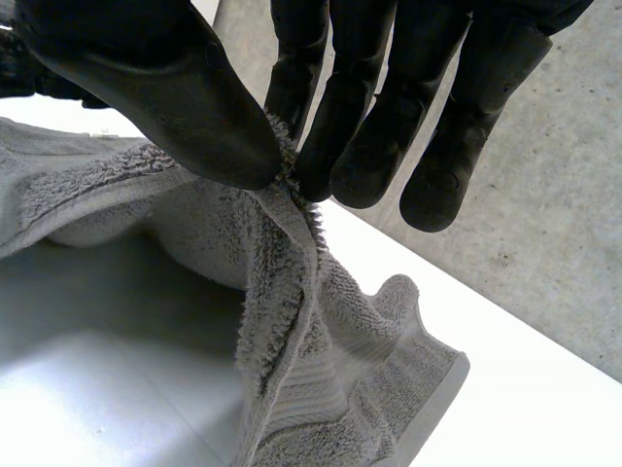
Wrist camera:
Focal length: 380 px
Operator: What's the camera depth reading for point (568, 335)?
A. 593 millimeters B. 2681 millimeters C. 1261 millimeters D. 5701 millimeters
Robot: A
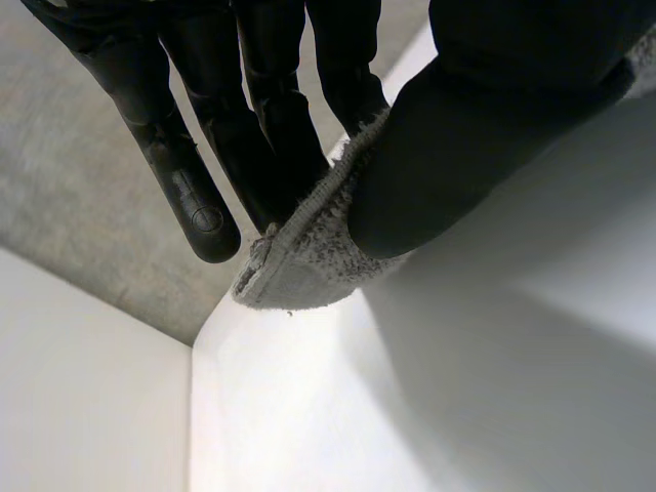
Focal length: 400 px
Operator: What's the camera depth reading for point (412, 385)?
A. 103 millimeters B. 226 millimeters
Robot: B
